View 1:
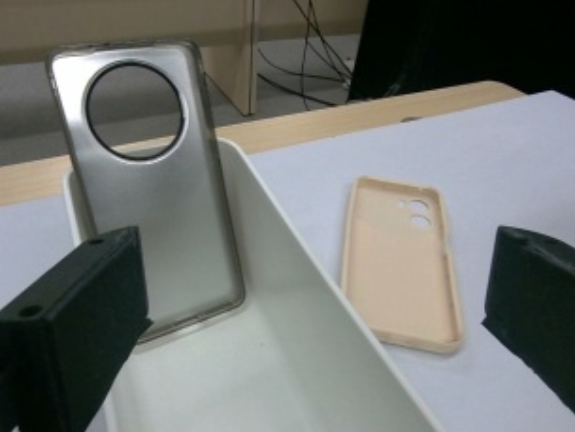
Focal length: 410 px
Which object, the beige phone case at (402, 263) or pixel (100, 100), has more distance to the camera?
Pixel (100, 100)
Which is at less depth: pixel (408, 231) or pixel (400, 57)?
Pixel (408, 231)
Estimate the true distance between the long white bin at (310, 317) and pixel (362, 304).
About 9.4 cm
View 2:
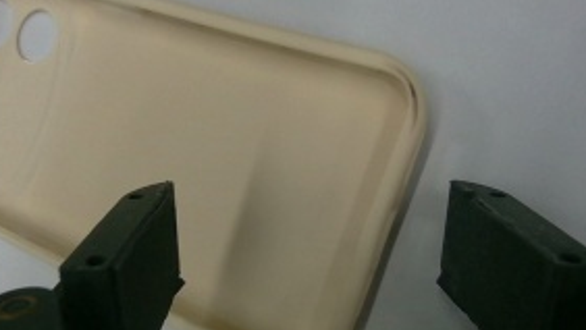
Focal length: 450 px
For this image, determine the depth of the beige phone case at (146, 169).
About 13.3 cm
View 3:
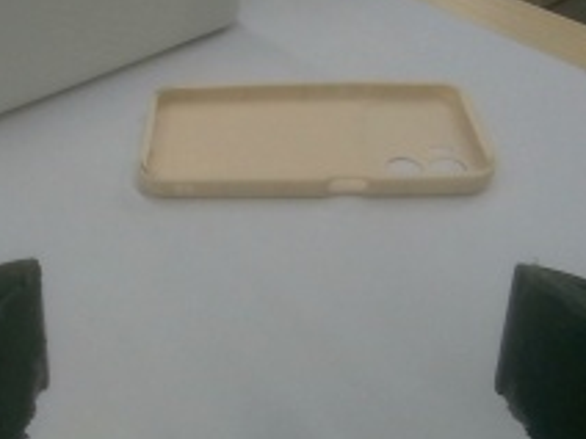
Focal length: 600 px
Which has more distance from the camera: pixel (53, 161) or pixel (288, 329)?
Pixel (53, 161)
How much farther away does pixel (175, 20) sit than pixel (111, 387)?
About 15.1 cm
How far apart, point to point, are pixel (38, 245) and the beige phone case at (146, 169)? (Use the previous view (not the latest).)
About 4.6 cm
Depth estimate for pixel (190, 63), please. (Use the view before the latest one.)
About 13.2 cm
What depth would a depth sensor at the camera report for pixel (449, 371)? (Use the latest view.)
About 21.8 cm
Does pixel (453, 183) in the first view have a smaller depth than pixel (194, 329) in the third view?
No
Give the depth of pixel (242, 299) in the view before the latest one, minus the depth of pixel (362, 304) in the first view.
-15.9 cm
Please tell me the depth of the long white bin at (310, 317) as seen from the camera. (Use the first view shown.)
About 19.6 cm
